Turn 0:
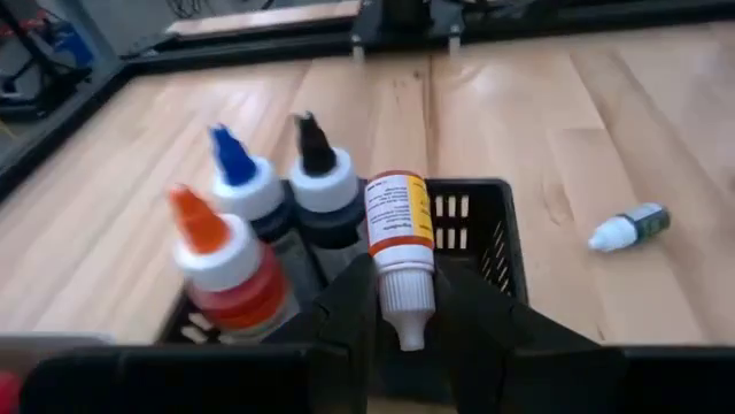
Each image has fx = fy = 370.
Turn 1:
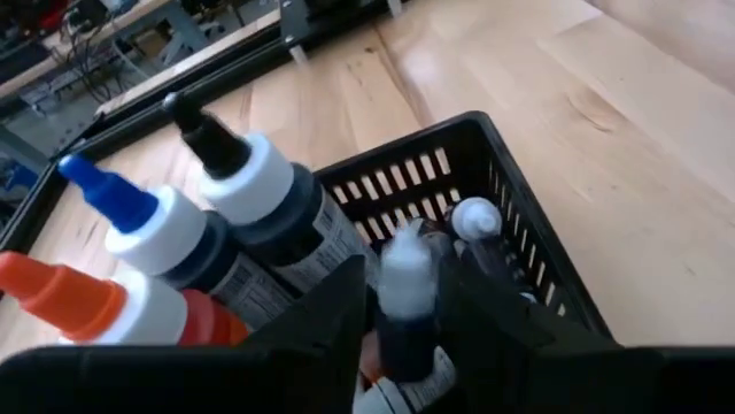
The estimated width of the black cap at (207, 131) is 0.01 meters.
